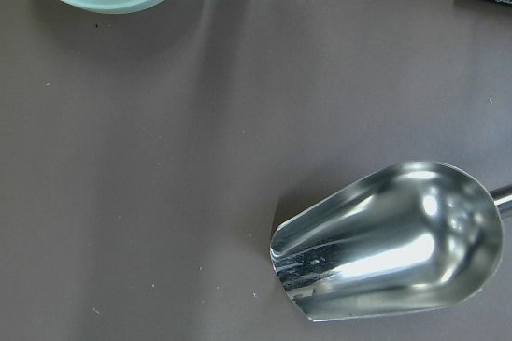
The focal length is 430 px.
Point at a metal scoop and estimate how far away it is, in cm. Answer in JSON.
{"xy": [391, 244], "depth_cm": 29.5}
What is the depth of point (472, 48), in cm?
32.2
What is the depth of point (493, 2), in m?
0.32
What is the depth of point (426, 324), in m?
0.31
